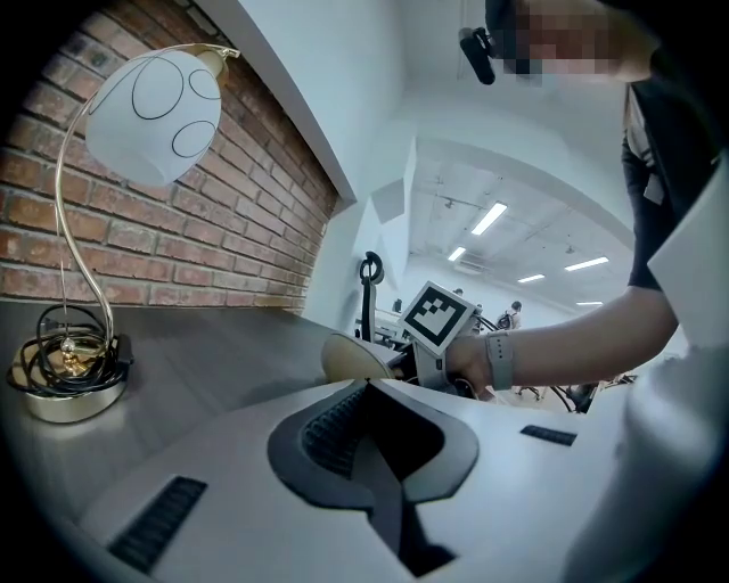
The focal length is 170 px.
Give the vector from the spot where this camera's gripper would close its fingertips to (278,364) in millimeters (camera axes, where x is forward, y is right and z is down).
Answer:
(181, -171, 85)

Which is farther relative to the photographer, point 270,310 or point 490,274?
point 490,274

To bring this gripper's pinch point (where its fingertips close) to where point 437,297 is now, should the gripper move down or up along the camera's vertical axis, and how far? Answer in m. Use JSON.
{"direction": "up", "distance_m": 0.047}

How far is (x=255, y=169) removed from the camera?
426 millimetres

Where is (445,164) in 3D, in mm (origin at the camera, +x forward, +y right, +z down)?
(2060, 1199, -1891)

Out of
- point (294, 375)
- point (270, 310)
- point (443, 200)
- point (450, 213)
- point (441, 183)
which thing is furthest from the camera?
point (450, 213)

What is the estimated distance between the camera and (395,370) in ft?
0.655

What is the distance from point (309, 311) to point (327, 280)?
7.93 inches

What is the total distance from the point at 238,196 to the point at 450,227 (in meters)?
4.352

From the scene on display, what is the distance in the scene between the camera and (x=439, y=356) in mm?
158

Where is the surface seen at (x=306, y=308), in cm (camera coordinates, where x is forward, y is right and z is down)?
(93.1, -32.4, 9.0)

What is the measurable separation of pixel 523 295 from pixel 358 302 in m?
6.021

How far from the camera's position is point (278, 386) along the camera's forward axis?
0.753 ft

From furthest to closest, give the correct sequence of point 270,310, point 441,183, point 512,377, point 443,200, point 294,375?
1. point 443,200
2. point 441,183
3. point 270,310
4. point 294,375
5. point 512,377

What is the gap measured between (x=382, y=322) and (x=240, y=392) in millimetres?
1497

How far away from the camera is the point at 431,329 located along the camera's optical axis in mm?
172

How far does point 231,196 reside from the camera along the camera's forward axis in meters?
0.390

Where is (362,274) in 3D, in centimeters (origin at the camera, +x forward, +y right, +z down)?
(103.5, -1.3, -10.3)

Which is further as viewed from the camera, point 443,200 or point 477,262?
point 477,262

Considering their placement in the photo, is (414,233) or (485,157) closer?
(485,157)

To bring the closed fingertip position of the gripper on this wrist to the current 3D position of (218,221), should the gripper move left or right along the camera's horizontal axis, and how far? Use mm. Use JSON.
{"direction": "left", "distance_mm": 421}

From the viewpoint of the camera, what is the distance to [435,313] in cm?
17.6

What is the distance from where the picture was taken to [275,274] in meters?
0.667

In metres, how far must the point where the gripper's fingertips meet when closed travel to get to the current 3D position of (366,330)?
0.732

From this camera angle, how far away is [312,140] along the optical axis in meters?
0.507

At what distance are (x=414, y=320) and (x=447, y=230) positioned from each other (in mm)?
4574

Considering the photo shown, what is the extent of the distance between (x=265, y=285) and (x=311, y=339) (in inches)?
12.75
